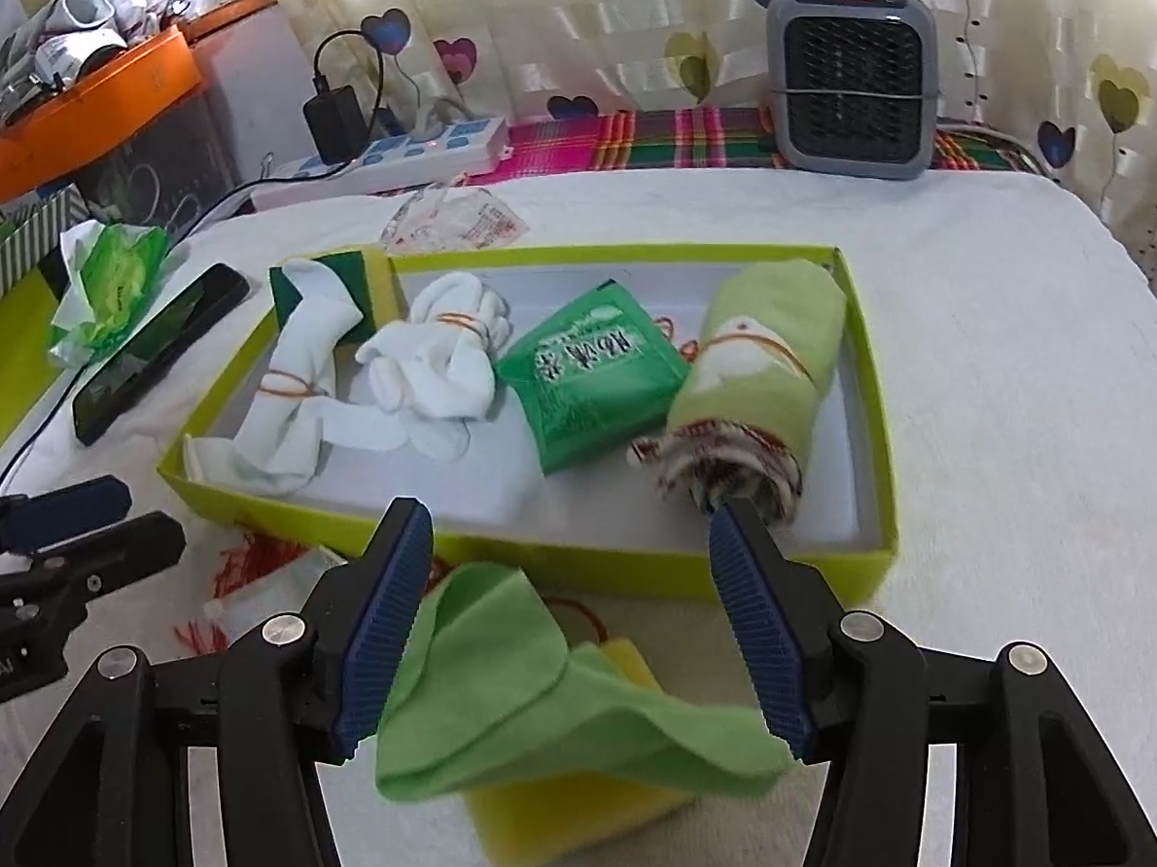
<question>If you crop this photo a little at a time from the bottom edge, which of the plain yellow sponge or the grey heater gets cut off first?
A: the plain yellow sponge B: the grey heater</question>
<answer>A</answer>
<question>Swinging the camera right or left would put the grey heater farther from the centre of view. Which is it?
A: right B: left</question>
<answer>B</answer>
<question>Which would a lidar pulse from the camera bounce back from later: the plain yellow sponge or the grey heater?
A: the plain yellow sponge B: the grey heater</question>
<answer>B</answer>
<question>Pushing the grey heater leftward: does that bring it nearer the image centre?
A: no B: yes</question>
<answer>B</answer>
